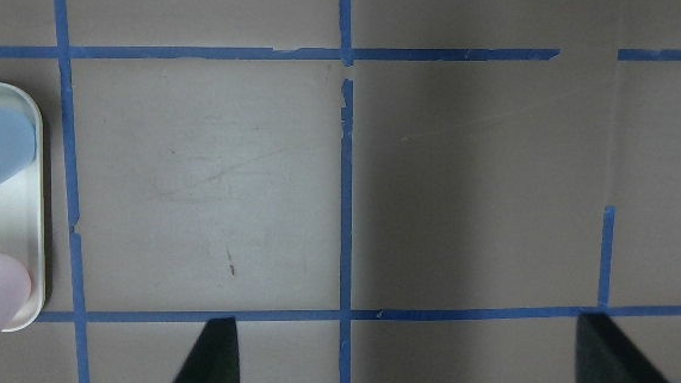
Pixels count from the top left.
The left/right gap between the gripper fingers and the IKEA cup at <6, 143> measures 0.28 m to the left.
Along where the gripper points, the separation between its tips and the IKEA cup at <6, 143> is 0.26 m.
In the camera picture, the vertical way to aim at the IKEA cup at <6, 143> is up.
